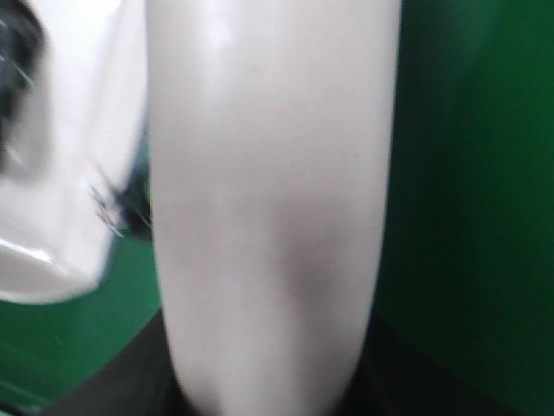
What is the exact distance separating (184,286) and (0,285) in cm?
19.5

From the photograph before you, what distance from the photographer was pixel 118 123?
0.834 feet

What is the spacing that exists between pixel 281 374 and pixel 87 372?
23.7cm

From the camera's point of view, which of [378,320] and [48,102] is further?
[48,102]

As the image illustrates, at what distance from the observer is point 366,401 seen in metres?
0.073

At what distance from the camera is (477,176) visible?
0.235 m

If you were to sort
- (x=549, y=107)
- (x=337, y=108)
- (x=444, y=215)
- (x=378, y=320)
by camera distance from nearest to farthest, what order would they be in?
(x=337, y=108) → (x=378, y=320) → (x=549, y=107) → (x=444, y=215)

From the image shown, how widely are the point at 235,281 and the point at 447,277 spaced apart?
0.688 feet

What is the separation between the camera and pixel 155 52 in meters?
0.074

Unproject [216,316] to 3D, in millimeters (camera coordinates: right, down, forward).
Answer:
(-10, 17, 81)

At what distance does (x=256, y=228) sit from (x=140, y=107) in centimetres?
19.3

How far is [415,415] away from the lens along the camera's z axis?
6.4 centimetres

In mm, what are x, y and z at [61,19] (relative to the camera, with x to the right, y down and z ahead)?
(-108, -95, 248)

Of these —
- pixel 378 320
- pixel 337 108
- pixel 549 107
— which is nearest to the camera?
pixel 337 108

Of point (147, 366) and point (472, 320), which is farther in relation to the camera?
point (472, 320)

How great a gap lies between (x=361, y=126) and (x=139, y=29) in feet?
0.635

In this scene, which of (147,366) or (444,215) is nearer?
(147,366)

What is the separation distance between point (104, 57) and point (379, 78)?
0.690 feet

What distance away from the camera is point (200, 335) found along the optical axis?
8.5cm

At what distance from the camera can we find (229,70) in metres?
0.069

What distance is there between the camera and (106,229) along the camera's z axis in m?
0.266

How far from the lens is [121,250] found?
0.879 ft

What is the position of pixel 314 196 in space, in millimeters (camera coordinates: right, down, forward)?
(6, -2, 74)
